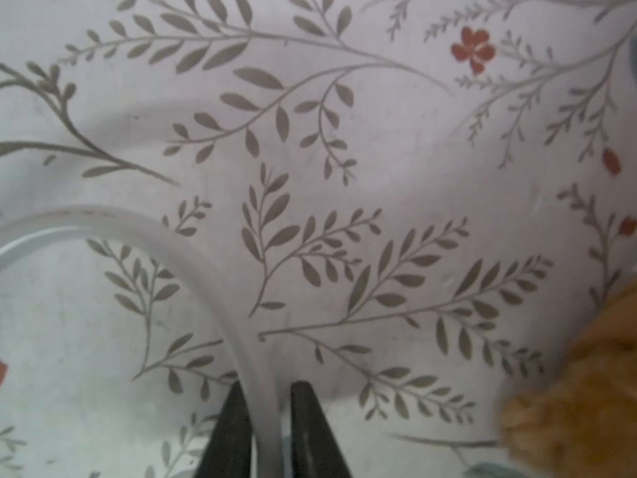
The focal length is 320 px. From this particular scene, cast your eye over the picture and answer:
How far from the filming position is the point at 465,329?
12.1 cm

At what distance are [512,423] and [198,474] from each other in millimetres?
103

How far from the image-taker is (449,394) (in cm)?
12.1

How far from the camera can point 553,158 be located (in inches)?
4.98

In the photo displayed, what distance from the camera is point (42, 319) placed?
8.4cm

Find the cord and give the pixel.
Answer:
(122, 224)

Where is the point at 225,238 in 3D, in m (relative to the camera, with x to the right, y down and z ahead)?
(-0.029, 0.000, 0.097)

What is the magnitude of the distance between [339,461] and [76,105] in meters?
0.108

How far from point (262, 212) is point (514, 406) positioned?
0.102 m

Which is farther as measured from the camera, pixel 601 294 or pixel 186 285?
pixel 601 294

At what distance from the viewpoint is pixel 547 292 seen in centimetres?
12.8

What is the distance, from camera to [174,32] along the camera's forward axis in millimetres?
89

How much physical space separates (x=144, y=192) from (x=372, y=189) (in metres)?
0.072

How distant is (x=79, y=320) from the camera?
0.284ft

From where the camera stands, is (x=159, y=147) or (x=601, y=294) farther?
(x=601, y=294)

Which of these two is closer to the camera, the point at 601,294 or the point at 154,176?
the point at 154,176

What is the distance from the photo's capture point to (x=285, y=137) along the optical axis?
0.329ft

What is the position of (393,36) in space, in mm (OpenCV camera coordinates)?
(24, -63, 108)
